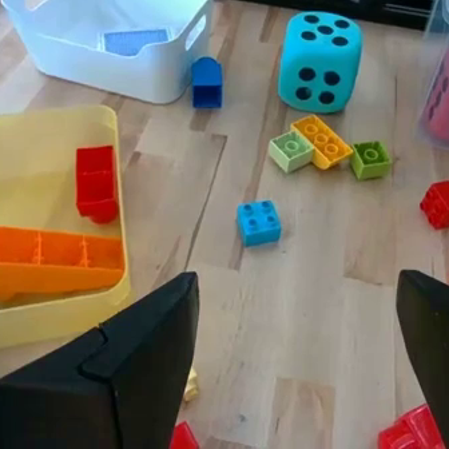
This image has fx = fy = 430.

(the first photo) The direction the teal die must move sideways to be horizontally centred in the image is left.
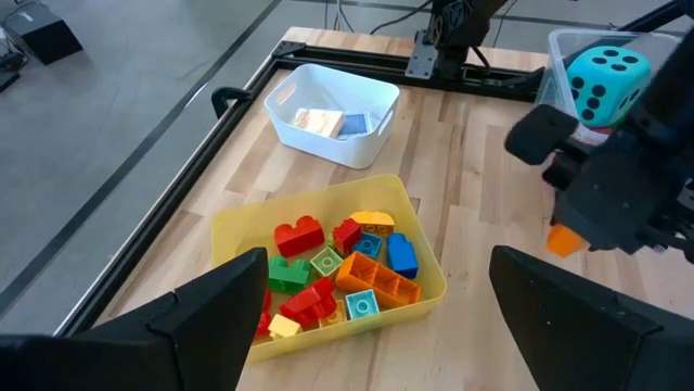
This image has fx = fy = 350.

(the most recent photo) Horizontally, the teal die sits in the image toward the right.
